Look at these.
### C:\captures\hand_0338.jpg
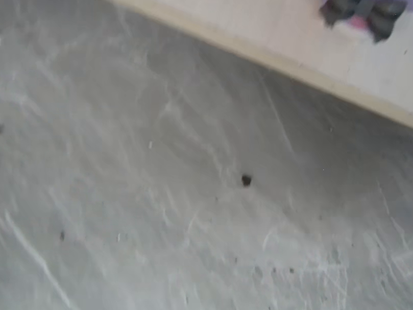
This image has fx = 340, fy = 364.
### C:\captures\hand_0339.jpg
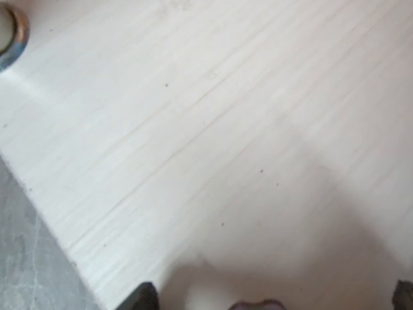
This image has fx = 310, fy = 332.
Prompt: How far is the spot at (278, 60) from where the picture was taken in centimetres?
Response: 11.7 centimetres

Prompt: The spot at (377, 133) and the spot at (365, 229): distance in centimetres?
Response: 3.3 centimetres

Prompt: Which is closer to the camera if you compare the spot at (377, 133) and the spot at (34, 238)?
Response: The spot at (377, 133)

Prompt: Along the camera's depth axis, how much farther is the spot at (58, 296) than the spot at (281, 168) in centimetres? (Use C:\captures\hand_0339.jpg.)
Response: 7.5 centimetres

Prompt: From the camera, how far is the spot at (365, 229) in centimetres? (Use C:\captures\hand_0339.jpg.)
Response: 10.0 centimetres

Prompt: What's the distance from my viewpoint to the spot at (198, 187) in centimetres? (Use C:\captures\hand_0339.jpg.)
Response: 11.5 centimetres

